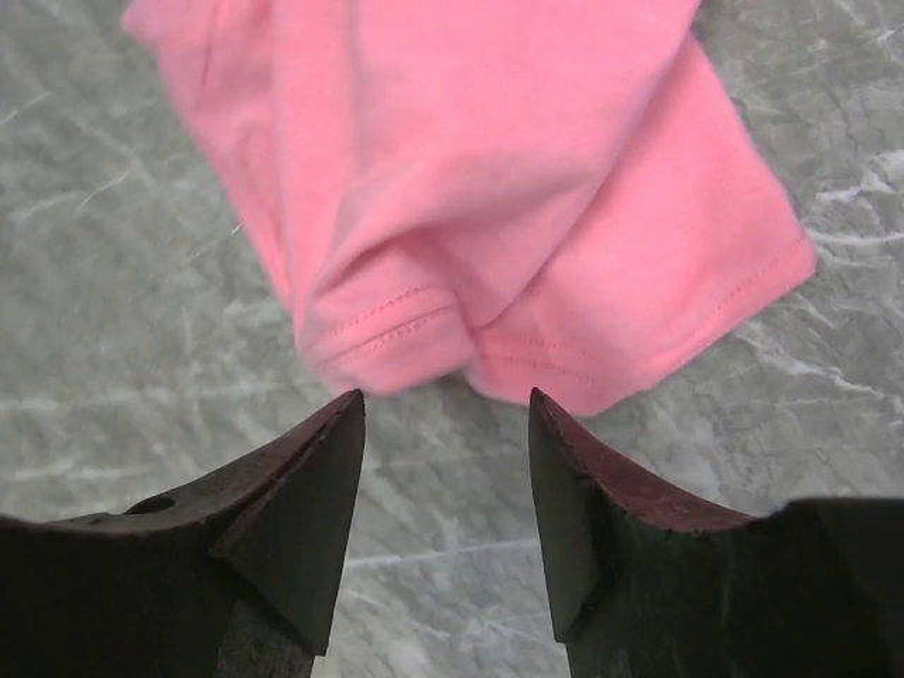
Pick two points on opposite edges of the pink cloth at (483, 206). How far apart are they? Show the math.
Real span ≈ 16.9 cm
Edge pixels: (235, 206), (790, 206)
Span in the image = 790 - 235 = 555 px
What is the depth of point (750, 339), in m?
0.187
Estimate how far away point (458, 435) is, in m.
0.201
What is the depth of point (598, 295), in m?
0.170
